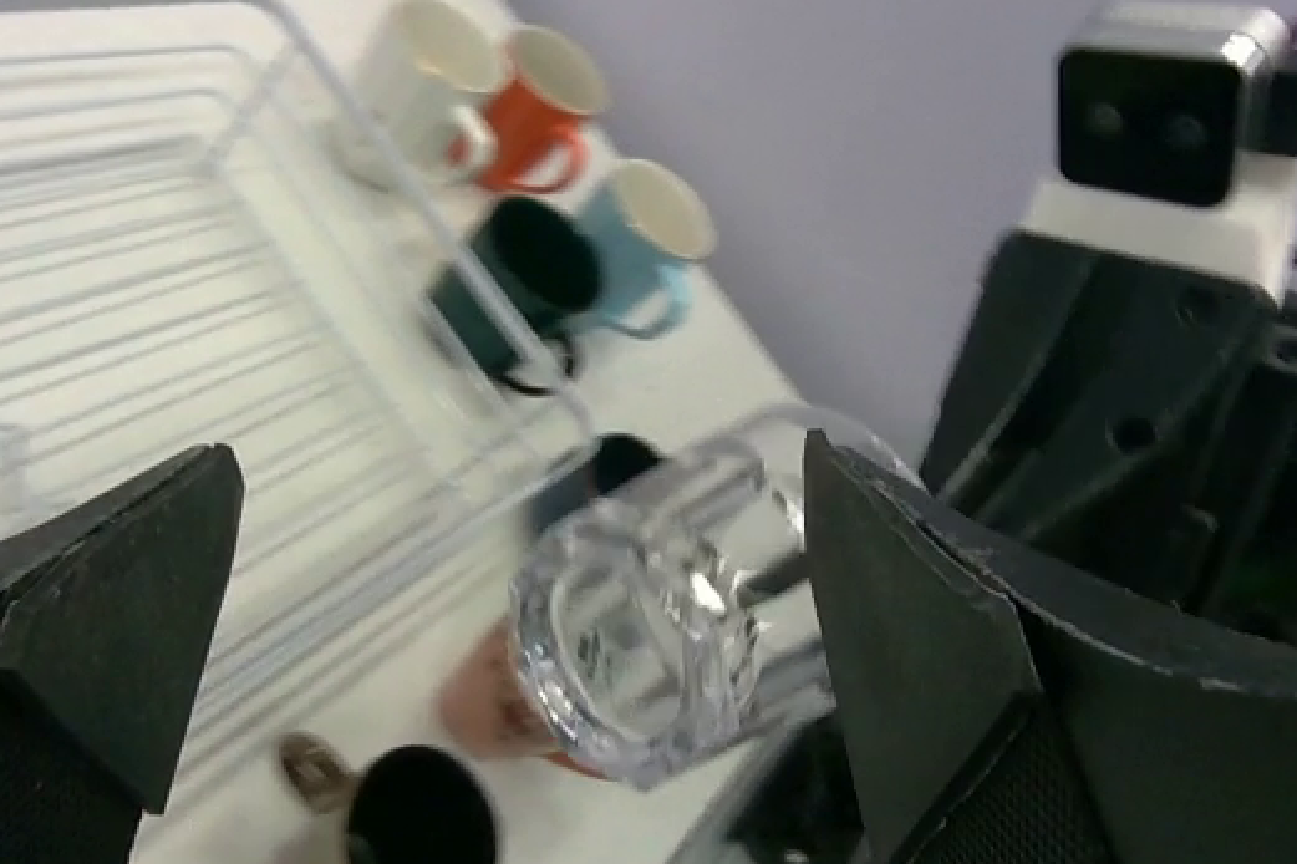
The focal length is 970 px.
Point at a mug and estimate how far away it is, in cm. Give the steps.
Position in the image: (402, 837)
Opposite edges: (307, 834), (496, 834)
Apparent size = 496 - 307 = 189 px
Actual size ~ 7.3 cm
Depth = focal length * actual size / apparent size = 970 * 7.3 / 189 = 37.5 cm
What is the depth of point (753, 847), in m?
0.54
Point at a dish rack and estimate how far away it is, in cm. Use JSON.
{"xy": [63, 240], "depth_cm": 50.1}
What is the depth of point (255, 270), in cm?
56.5
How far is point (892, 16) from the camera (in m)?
0.76
